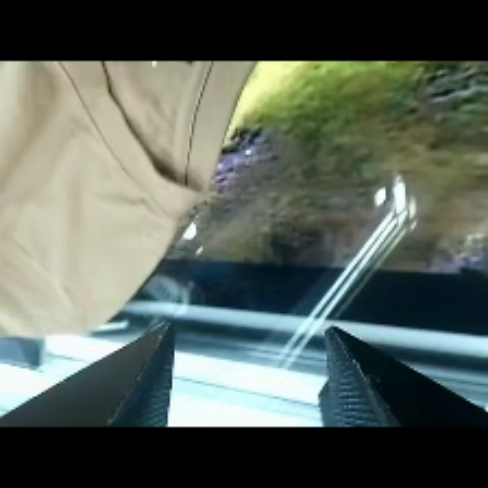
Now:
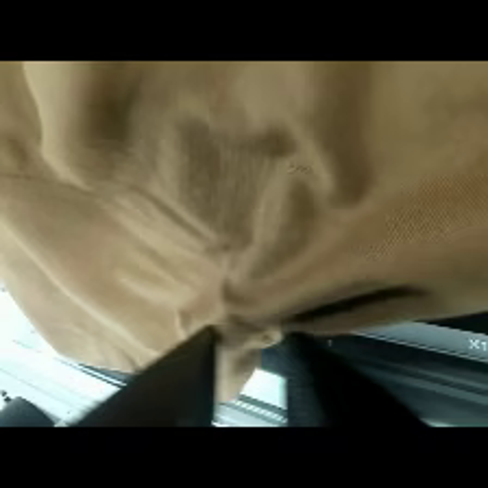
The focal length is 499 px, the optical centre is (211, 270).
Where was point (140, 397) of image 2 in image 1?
on the gripper
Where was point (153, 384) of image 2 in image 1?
on the gripper
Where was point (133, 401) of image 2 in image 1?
on the gripper
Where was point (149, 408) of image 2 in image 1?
on the gripper
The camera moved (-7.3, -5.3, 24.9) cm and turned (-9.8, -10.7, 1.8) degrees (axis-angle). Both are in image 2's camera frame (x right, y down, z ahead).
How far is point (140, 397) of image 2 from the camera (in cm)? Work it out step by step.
In image 1: it moves with the camera, so can't triangulate
Depth by eye ≈ 11.4 cm
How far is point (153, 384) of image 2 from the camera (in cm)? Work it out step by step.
In image 1: it moves with the camera, so can't triangulate
Depth by eye ≈ 11.9 cm
